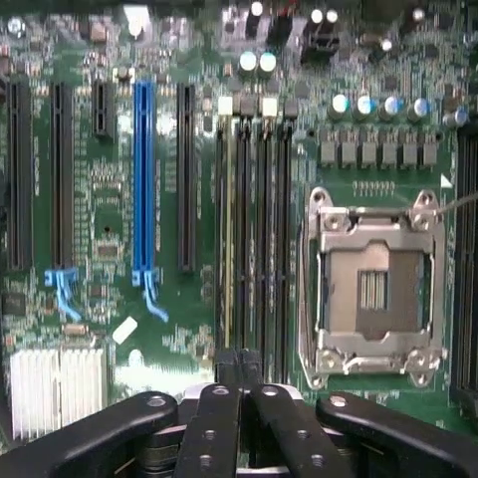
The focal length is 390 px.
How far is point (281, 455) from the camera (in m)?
0.08
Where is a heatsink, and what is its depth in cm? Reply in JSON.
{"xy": [59, 385], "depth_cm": 19.2}
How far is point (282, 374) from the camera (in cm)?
20.0
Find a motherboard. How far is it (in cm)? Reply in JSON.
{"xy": [151, 189], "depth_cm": 19.3}
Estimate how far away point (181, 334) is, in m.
0.20
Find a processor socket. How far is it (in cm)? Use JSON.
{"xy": [370, 261], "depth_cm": 19.9}
